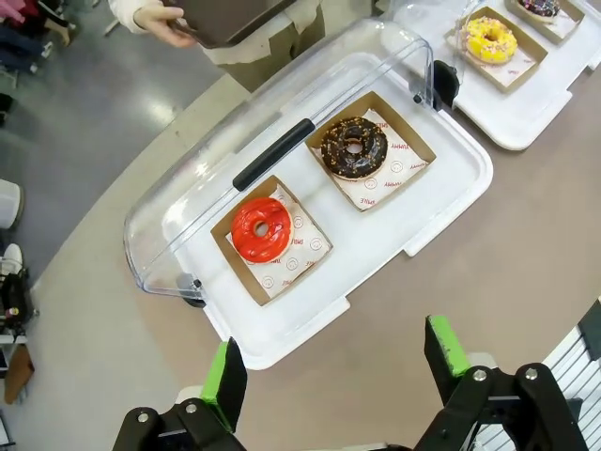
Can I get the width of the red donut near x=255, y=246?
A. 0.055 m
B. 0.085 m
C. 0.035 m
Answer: B. 0.085 m
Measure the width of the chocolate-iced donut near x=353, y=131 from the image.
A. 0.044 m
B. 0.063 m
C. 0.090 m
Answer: C. 0.090 m
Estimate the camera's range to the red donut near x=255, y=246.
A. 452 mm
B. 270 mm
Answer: A. 452 mm
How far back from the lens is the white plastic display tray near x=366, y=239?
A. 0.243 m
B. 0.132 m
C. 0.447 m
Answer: C. 0.447 m
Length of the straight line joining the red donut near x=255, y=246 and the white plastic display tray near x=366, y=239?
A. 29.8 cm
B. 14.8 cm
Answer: B. 14.8 cm
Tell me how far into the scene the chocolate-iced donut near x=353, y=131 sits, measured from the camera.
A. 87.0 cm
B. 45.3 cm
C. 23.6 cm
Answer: B. 45.3 cm
